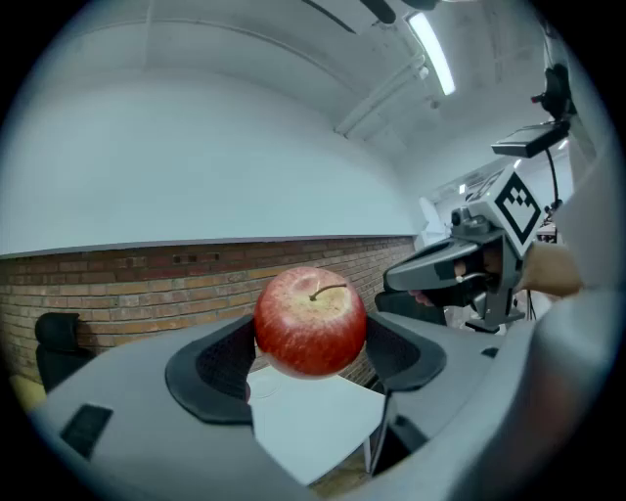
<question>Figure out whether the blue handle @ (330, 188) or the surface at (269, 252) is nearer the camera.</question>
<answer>not visible</answer>
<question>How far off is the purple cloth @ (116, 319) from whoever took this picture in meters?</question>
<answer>can't see any purple cloth</answer>
